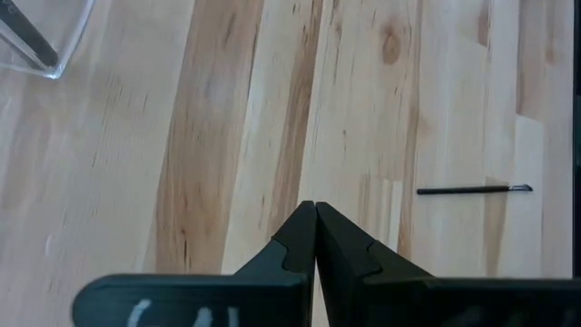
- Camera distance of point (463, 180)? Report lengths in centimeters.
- Estimated at 25.7 cm.
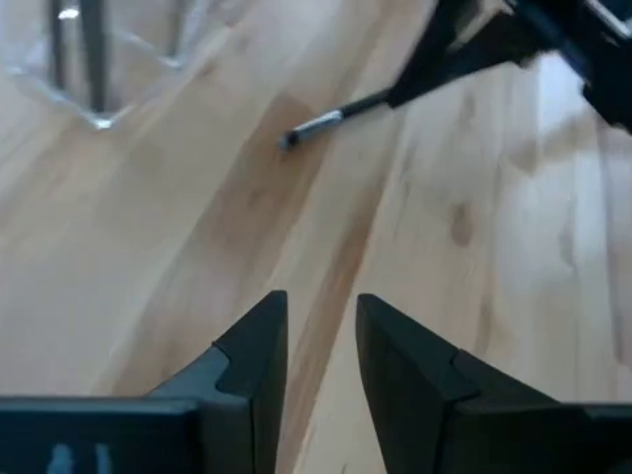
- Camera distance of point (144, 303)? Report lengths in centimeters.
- Estimated at 17.4 cm.
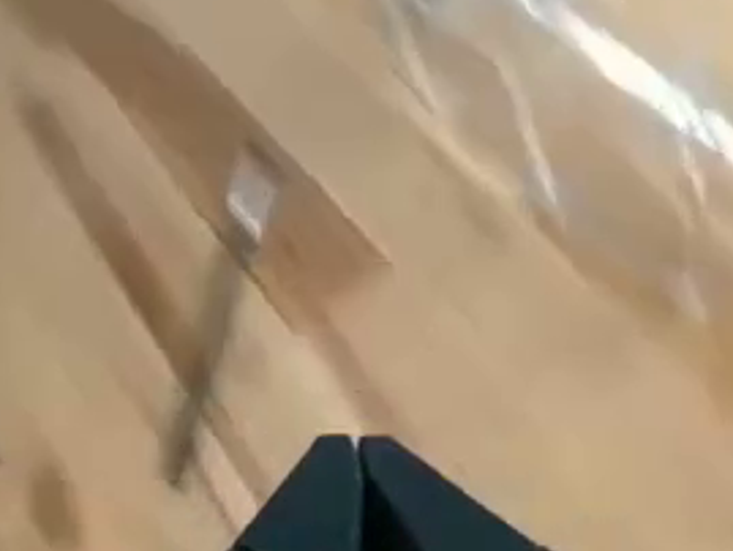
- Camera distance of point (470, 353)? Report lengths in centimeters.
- Estimated at 29.1 cm.
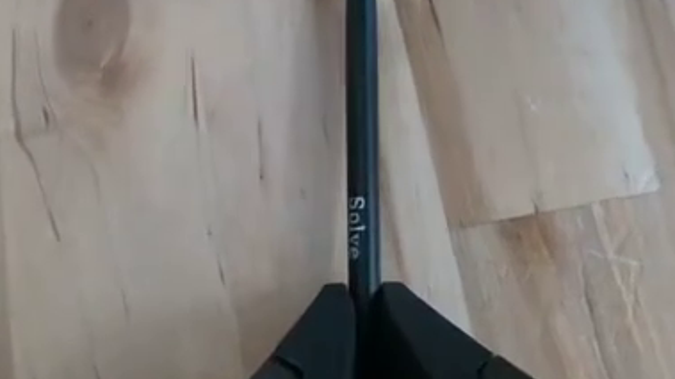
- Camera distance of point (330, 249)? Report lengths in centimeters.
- Estimated at 10.6 cm.
